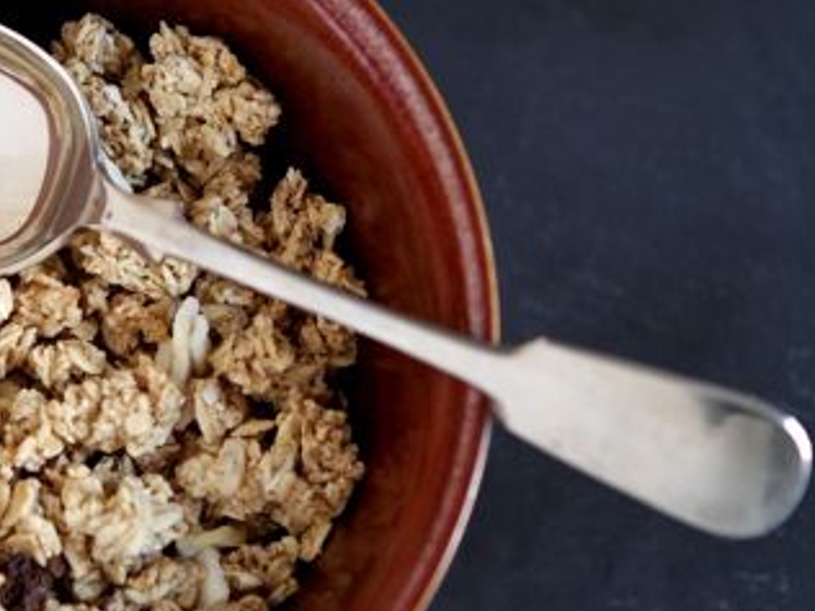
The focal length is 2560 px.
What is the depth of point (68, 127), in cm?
41.0
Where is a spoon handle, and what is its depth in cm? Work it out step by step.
Location: (550, 395)
Endpoints: (107, 210), (803, 493)
Span in the image = √((803 - 107)² + (493 - 210)²) = 751 px
True span ≈ 10.9 cm
Distance from the camera = focal length × true span / span in the image = 2560 × 10.9 / 751 = 37.2 cm
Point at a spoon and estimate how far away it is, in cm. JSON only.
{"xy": [34, 179], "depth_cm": 41.2}
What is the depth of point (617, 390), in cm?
37.0
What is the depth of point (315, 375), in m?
0.42
